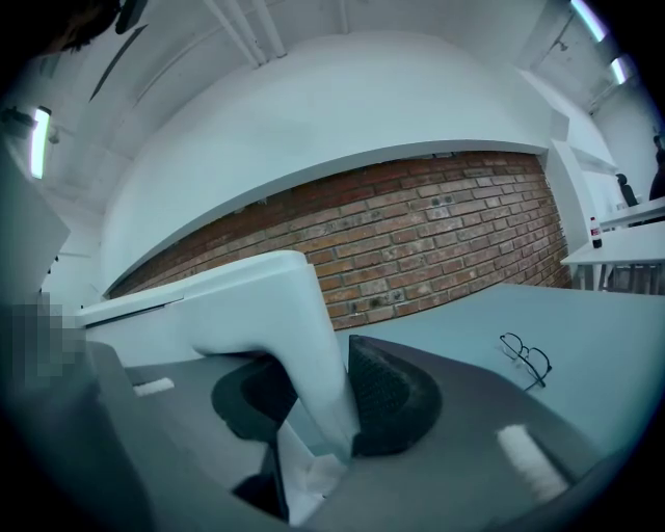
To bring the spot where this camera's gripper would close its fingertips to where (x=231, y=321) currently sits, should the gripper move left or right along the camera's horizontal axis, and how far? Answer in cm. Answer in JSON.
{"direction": "left", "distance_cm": 4.0}

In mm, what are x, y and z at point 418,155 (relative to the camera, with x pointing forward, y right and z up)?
(605, 420, 493)

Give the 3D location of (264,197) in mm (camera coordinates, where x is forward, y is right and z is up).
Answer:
(756, -340, 322)

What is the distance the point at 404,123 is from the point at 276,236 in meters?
0.802

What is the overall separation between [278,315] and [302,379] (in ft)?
0.123

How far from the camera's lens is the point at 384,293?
631 mm

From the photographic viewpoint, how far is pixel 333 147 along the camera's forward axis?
1.906ft

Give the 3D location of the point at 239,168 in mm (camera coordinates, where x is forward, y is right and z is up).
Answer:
(656, -448, 452)

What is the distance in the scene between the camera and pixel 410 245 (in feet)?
2.059

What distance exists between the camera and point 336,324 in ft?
2.137

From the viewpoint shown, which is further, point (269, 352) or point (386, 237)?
point (386, 237)

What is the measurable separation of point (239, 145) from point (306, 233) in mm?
625

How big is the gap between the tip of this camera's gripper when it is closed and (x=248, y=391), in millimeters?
62

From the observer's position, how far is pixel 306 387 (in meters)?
0.068

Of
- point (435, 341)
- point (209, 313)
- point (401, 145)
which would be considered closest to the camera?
point (209, 313)

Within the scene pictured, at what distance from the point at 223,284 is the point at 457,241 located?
2.718 feet

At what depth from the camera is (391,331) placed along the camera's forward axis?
0.502 metres

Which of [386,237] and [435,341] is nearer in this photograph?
[435,341]

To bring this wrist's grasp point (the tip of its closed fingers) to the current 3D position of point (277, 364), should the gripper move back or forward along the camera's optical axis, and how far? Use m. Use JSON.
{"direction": "back", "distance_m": 0.036}

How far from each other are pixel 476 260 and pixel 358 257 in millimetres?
565

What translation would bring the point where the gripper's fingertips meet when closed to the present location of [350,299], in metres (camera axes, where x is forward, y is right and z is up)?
(0.545, 0.097, -0.119)

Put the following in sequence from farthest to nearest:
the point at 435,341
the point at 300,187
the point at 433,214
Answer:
the point at 300,187, the point at 433,214, the point at 435,341

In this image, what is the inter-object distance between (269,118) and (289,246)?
2.370ft

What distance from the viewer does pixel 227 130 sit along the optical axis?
2.315 ft

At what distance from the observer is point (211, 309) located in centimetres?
6.4

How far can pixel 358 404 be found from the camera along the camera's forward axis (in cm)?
8.0

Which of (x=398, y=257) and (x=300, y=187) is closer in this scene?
(x=398, y=257)
